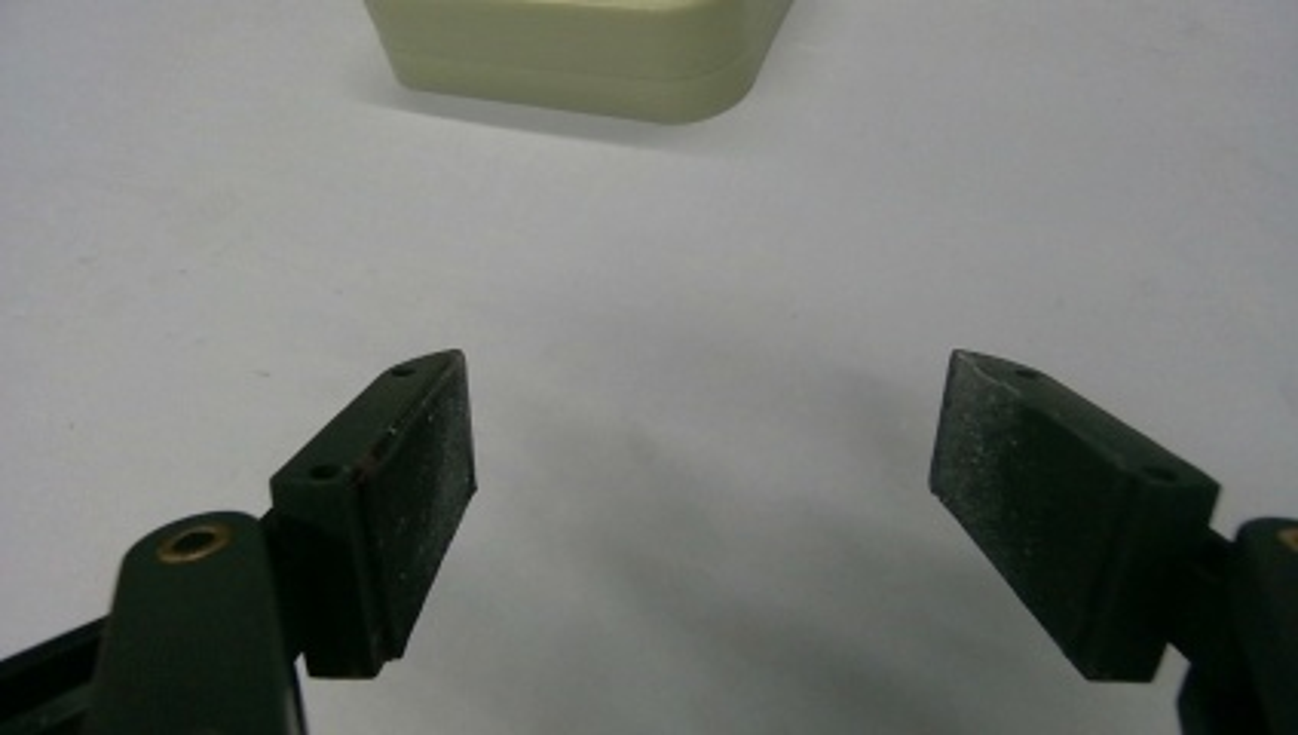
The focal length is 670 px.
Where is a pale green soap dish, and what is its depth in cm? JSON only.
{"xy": [647, 59], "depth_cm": 17.2}
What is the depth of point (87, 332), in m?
0.181
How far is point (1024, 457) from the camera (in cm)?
8.2
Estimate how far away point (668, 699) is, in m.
0.112
